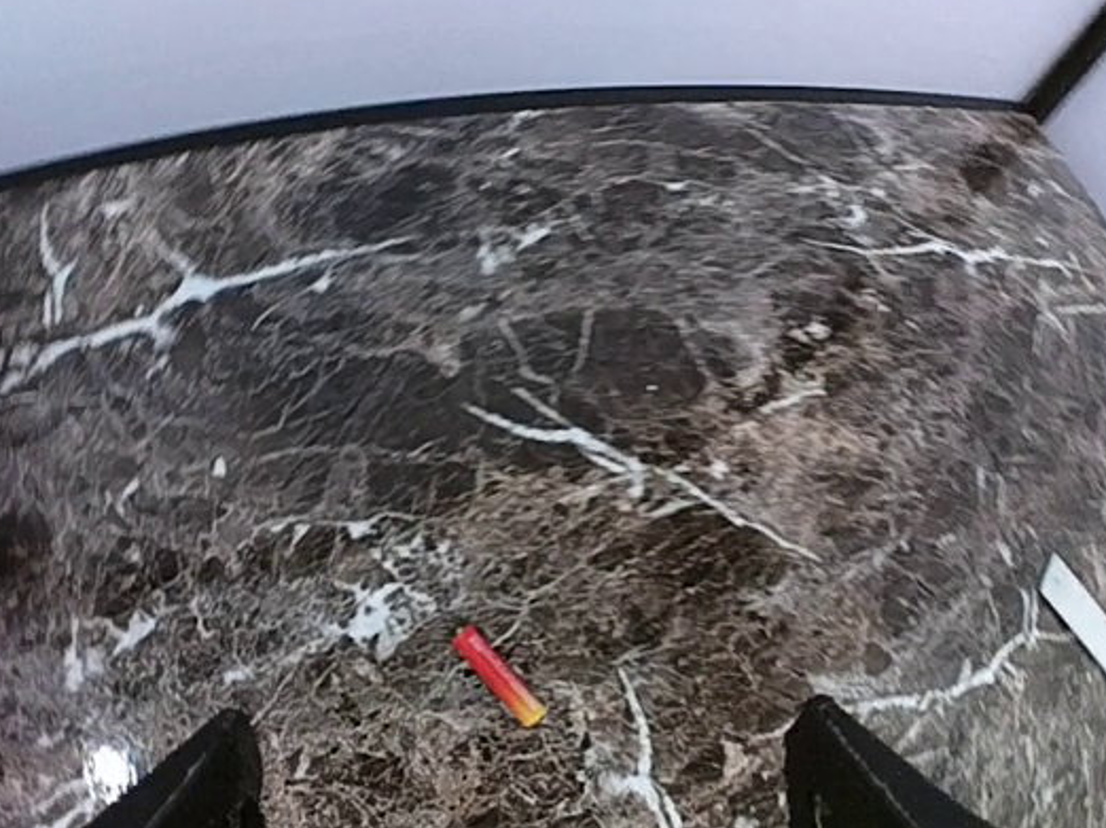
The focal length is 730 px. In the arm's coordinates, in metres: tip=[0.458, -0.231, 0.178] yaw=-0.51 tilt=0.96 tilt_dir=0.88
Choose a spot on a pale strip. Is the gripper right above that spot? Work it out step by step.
Pale strip: pixel (1062, 589)
Going straight down, the gripper lands at: (416, 744)
Error right in the image: about 0.352 m
Error up in the image: about 0.042 m
Image right, in the arm's axes = (cos(yaw), sin(yaw)) = (cos(-0.51), sin(-0.51)) = (0.873, -0.488)
Image up, in the arm's axes = (-sin(yaw), cos(yaw)) = (0.488, 0.873)
Move = error right * image right + error up * image up = 0.352 * (0.873, -0.488) + 0.042 * (0.488, 0.873) = (0.328, -0.135) m
New position = tip + move = (0.458, -0.231) + (0.328, -0.135) = (0.786, -0.366) m
Distance to move = sqrt(0.328^2 + (-0.135)^2) = 0.355 m
Lined up (within 0.02 m)? 0.355 >= 0.02, so no
